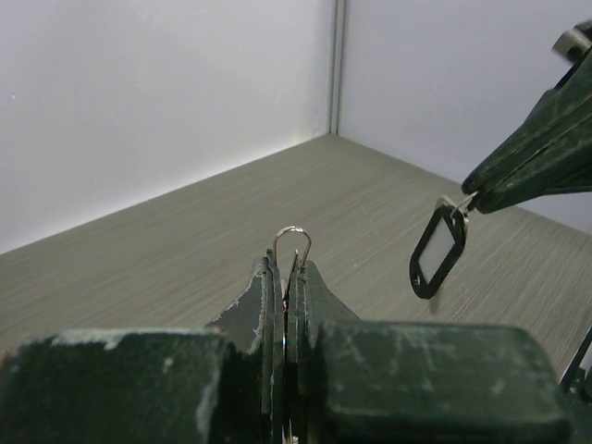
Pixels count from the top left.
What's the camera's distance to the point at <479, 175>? 4.6 inches.
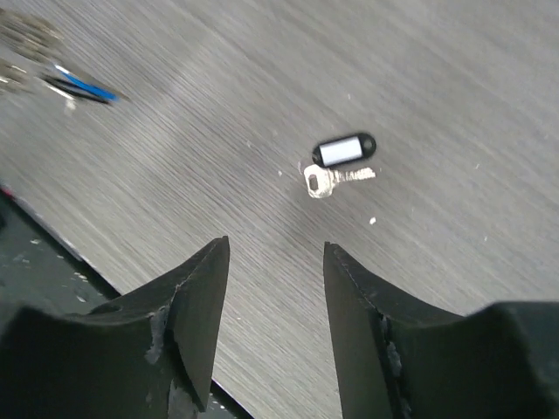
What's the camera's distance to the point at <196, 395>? 3.8 inches.
